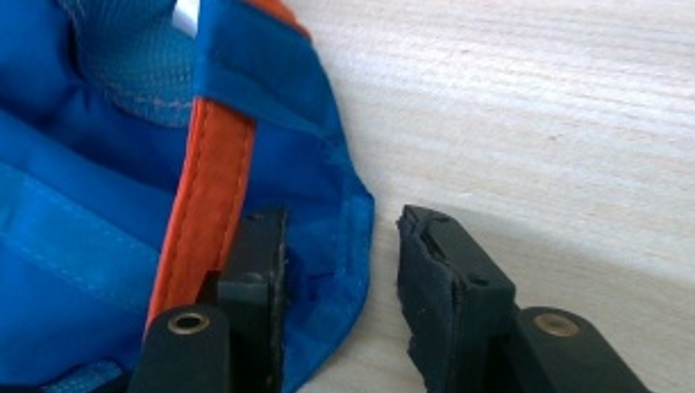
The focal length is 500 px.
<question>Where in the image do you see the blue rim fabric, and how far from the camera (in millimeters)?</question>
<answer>(335, 237), 104 millimeters</answer>
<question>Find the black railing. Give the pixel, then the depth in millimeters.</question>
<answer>Not found.</answer>
